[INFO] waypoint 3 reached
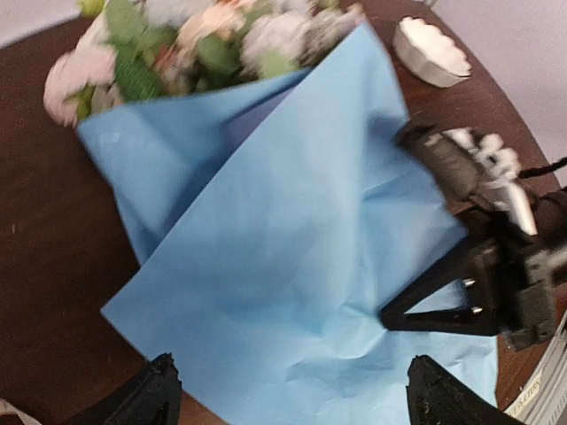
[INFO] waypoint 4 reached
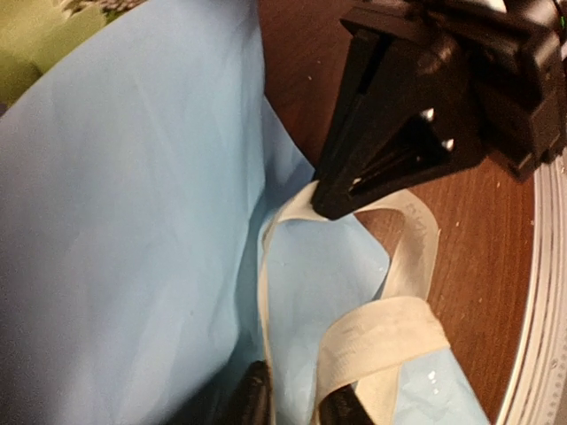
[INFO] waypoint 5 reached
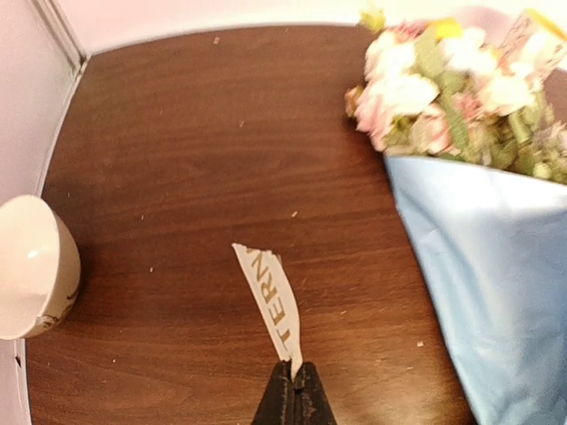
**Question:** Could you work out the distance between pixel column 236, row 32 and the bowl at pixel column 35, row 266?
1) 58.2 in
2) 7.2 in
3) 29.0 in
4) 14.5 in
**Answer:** 4) 14.5 in

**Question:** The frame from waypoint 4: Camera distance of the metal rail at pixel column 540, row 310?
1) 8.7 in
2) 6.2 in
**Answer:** 1) 8.7 in

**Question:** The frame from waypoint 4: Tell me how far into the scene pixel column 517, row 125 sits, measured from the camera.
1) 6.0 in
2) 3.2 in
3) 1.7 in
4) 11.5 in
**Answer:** 2) 3.2 in

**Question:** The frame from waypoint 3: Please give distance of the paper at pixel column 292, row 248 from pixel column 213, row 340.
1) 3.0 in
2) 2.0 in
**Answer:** 1) 3.0 in

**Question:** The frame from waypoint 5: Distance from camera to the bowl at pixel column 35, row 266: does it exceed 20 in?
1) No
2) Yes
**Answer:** 1) No

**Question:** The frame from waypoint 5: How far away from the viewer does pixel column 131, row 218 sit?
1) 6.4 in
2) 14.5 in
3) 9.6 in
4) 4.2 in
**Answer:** 3) 9.6 in

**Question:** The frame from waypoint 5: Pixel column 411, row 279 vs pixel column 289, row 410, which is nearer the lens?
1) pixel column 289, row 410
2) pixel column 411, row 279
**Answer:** 1) pixel column 289, row 410

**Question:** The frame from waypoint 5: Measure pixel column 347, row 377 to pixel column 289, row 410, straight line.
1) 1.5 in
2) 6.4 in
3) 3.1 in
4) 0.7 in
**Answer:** 2) 6.4 in

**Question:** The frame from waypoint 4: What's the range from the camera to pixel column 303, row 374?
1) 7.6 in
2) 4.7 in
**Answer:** 2) 4.7 in

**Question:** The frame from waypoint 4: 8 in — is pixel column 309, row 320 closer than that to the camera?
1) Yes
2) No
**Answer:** 1) Yes

